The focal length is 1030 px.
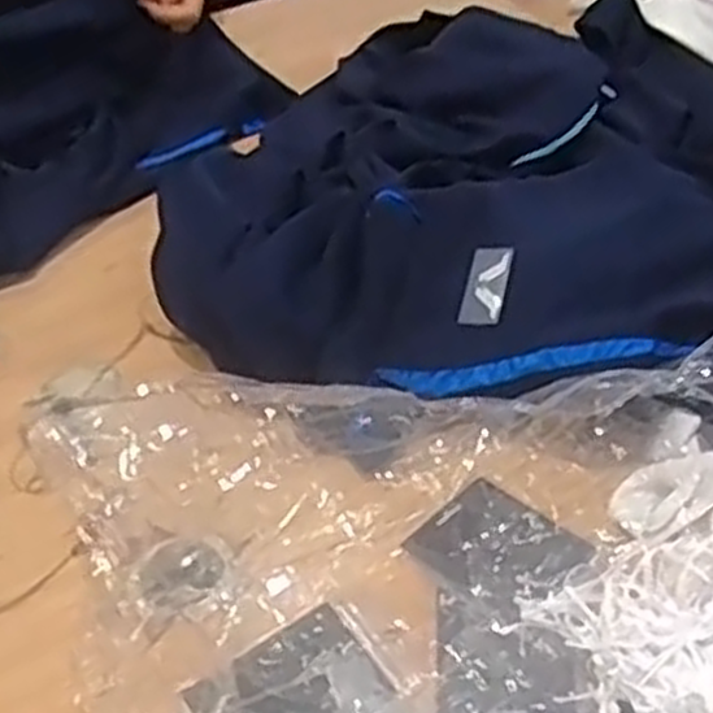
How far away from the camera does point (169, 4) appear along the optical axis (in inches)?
39.12

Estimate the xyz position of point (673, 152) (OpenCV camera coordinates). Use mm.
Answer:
(248, -158, 800)

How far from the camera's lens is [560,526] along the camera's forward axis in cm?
62.1

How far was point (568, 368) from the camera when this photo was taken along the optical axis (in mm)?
661

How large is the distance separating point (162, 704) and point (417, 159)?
0.465 metres

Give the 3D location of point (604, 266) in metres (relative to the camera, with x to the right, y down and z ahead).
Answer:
(0.171, -0.061, 0.700)

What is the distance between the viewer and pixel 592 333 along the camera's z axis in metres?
0.680

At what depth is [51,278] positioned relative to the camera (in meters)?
0.884

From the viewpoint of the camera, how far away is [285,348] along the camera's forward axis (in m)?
0.731

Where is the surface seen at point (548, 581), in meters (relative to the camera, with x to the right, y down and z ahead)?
(0.114, 0.133, 0.590)

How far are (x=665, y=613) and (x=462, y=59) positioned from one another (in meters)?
0.498

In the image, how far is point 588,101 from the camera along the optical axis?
835 mm

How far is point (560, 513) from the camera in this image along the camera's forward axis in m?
0.619

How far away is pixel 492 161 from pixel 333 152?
0.399 feet

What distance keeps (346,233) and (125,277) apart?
22.5cm

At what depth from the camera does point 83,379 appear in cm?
80.1

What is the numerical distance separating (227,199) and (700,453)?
15.34 inches

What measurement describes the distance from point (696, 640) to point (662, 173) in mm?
370
